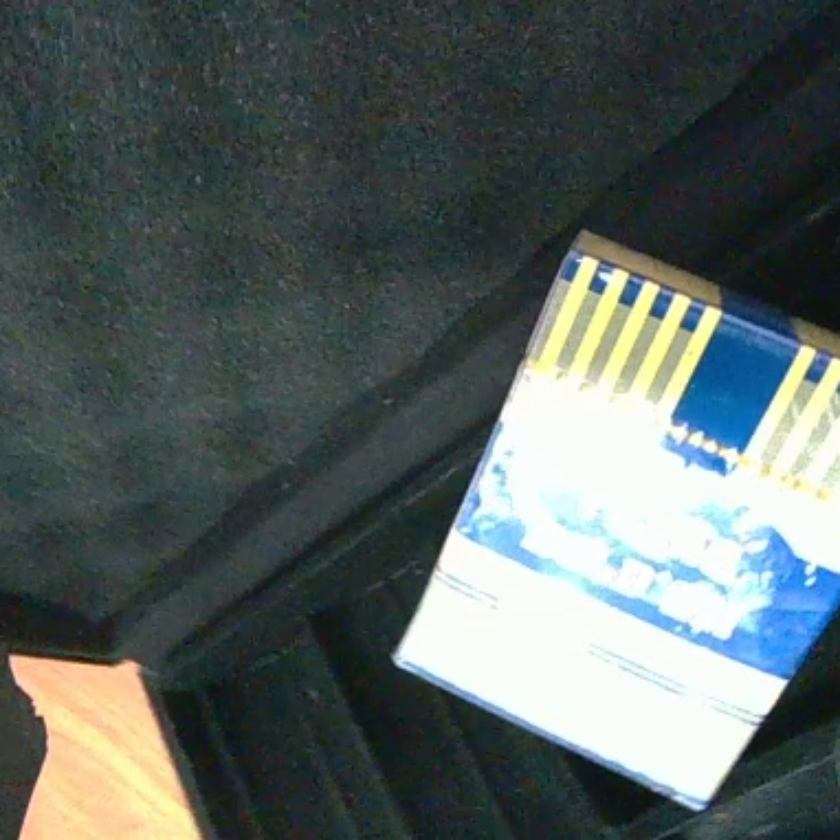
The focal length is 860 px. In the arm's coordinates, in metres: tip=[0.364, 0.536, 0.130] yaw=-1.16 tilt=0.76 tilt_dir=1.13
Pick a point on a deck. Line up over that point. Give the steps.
Deck: pixel (678, 515)
Where the gripper would land: (636, 607)
Error right in the image ≈ 0.009 m
Error up in the image ≈ 0.016 m
Image right, in the arm's axes = (cos(yaw), sin(yaw)) = (cos(-1.16), sin(-1.16)) = (0.399, -0.917)
Image up, in the arm's axes = (-sin(yaw), cos(yaw)) = (0.917, 0.399)
Move = error right × image right + error up × image up = 0.009 × (0.399, -0.917) + 0.016 × (0.917, 0.399) = (0.018, -0.002) m
Goal = tip + move = (0.364, 0.536) + (0.018, -0.002) = (0.382, 0.534) m
Distance to move = √(0.018² + (-0.002)²) = 0.018 m
Lined up already (within 0.02 m)? 0.018 < 0.02, so yes
